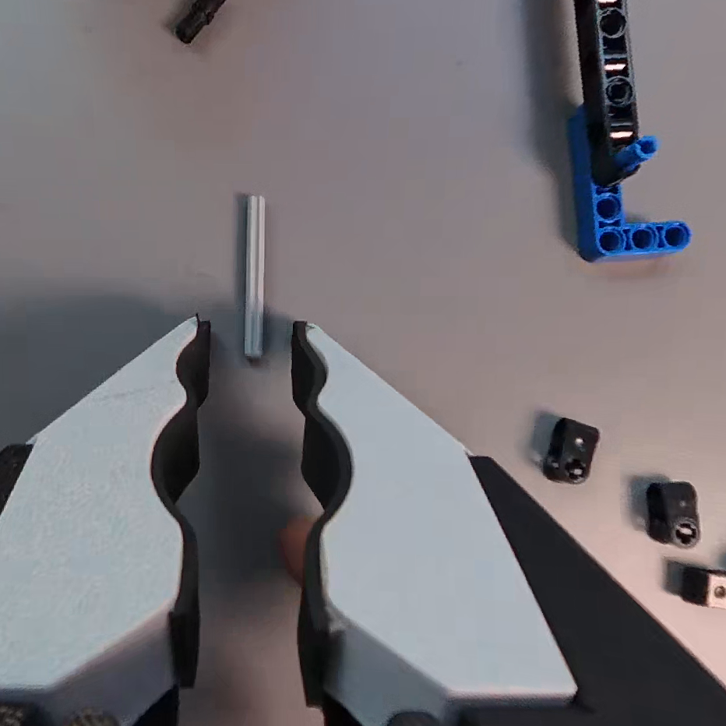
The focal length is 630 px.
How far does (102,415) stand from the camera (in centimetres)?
9.5

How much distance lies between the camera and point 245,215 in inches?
6.11

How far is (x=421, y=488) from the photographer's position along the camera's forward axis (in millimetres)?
90

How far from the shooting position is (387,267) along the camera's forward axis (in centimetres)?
16.1

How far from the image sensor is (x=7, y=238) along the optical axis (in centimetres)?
14.3

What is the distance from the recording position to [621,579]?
16.6cm

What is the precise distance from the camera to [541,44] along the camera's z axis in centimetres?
17.3

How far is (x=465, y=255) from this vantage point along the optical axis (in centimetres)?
16.5
